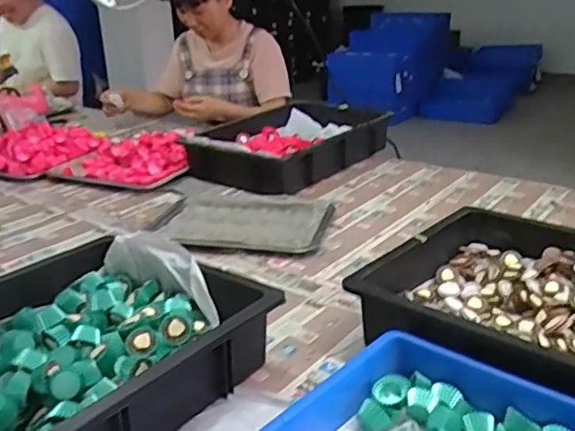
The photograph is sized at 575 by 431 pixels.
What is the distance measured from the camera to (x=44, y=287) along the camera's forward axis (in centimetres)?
73.4

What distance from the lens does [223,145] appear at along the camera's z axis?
1.230 metres

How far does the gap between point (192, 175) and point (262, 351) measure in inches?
28.15

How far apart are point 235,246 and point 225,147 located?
0.319m

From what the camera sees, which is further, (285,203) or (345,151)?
(345,151)

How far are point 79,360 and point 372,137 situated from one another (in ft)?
3.128

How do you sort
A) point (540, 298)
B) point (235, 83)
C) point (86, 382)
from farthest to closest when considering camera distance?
point (235, 83) > point (540, 298) > point (86, 382)

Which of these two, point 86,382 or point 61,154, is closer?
point 86,382

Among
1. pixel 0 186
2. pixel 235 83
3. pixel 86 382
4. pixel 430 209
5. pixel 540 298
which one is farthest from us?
pixel 235 83

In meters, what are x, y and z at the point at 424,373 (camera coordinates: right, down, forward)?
(0.139, 0.160, 0.600)

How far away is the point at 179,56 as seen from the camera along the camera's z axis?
1853 millimetres

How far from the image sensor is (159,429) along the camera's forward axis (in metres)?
0.556

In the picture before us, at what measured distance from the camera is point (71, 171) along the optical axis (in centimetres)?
138.5

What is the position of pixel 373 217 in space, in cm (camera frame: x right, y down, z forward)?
(15.7, 0.4, 108.1)

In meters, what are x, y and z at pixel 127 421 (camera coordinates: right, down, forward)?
(-0.136, 0.176, 0.510)

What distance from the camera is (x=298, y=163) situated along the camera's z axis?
3.828 ft

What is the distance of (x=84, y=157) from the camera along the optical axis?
1.438m

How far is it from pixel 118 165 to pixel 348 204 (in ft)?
1.850

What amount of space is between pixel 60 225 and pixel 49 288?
0.429 meters

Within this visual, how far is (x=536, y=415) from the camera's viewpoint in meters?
0.535

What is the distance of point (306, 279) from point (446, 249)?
0.681 ft

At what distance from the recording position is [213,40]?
5.848 ft

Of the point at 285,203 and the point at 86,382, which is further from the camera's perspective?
the point at 285,203
